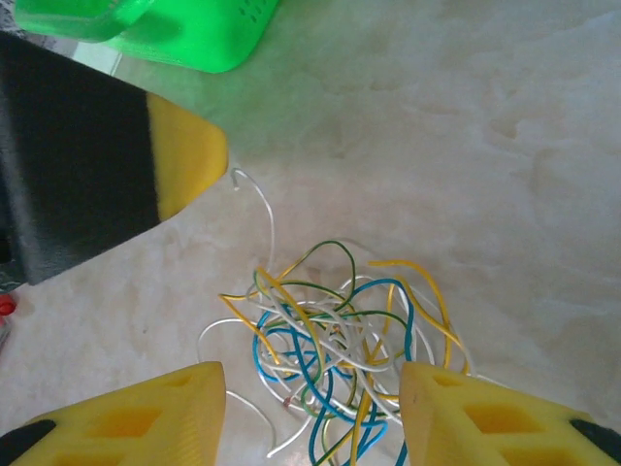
<question>Please report the left/right offset of the green basket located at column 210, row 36 from the gripper. Round it.</question>
<answer>7 cm left.</answer>
<question>After going 38 cm forward, am I still short of the green basket?</question>
<answer>No.</answer>
